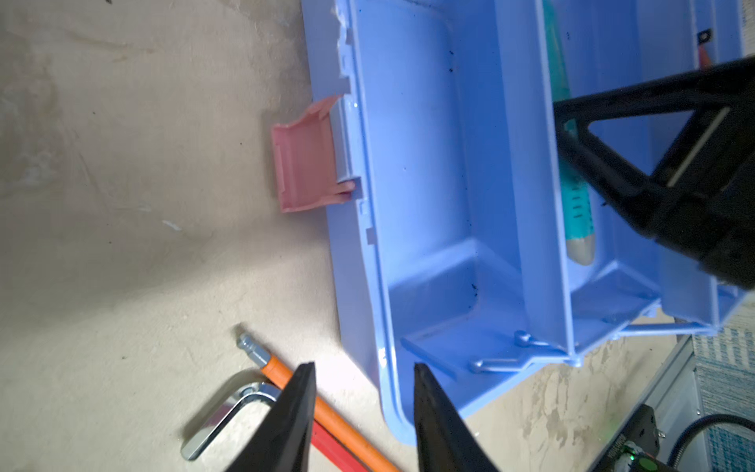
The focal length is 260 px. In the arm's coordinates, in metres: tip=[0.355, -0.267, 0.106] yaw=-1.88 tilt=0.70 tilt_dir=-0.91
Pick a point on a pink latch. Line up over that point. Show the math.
Pink latch: at (306, 159)
Where the gripper would land: (302, 323)
Gap right in the image: about -0.008 m
Gap up in the image: about 0.091 m
Image right, in the arm's axes = (cos(yaw), sin(yaw)) = (cos(-1.88), sin(-1.88)) = (-0.304, -0.953)
Image up, in the arm's axes = (-sin(yaw), cos(yaw)) = (0.953, -0.304)
Move = gap right * image right + gap up * image up = -0.008 * (-0.304, -0.953) + 0.091 * (0.953, -0.304) = (0.089, -0.020) m
Goal = tip + move = (0.355, -0.267) + (0.089, -0.020) = (0.444, -0.287) m
Distance to move = sqrt(0.089^2 + (-0.020)^2) = 0.091 m
Lined up before the move (within 0.02 m)? 0.091 >= 0.02, so no
